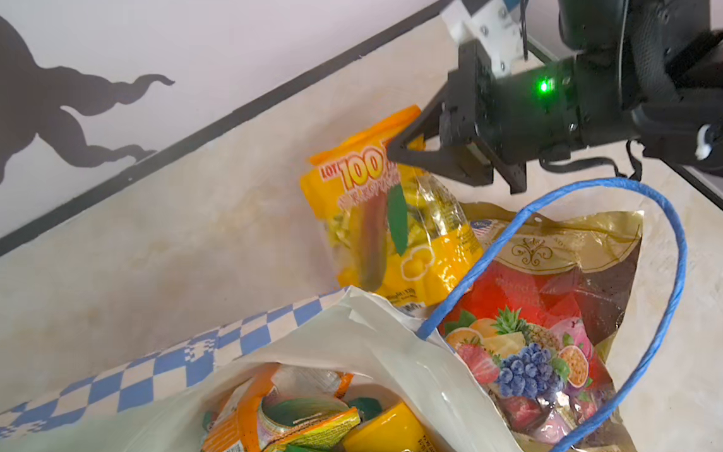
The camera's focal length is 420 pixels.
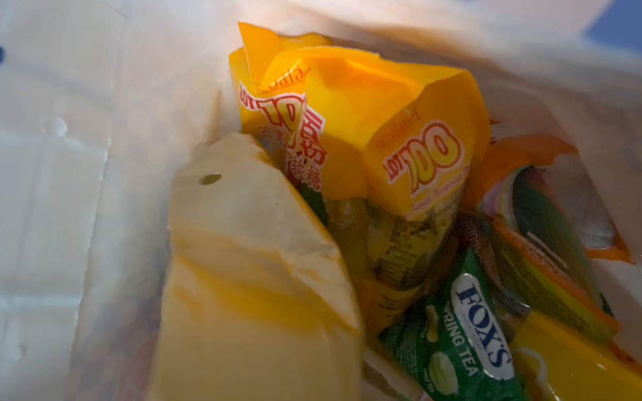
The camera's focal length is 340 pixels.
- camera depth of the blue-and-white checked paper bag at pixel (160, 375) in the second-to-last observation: 19.8 centimeters.
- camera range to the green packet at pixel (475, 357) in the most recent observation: 16.2 centimeters.
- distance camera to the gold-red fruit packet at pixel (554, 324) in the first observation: 35.5 centimeters.
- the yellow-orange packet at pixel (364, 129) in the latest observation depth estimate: 12.7 centimeters.
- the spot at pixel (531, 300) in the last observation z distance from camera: 16.9 centimeters.
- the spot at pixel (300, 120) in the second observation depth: 14.6 centimeters.
